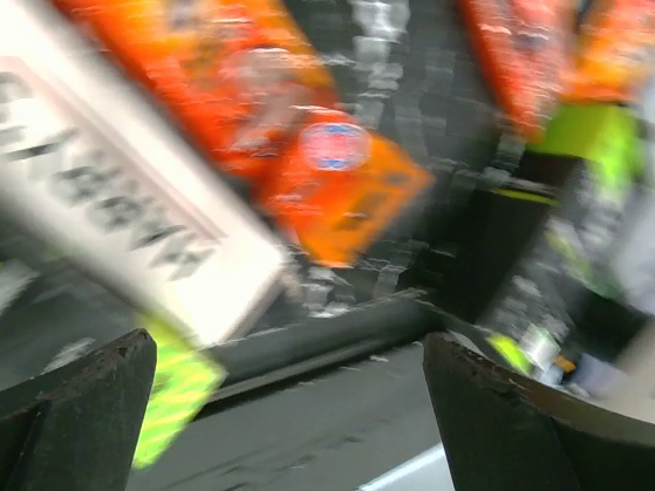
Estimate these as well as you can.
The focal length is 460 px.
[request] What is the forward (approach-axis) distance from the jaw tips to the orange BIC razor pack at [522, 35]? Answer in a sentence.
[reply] Looking down the gripper's axis, the fingertips are behind the orange BIC razor pack at [522, 35] by 21.2 centimeters.
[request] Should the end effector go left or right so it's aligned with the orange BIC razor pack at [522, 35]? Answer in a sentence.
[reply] The side of the gripper that the orange BIC razor pack at [522, 35] is on is the right.
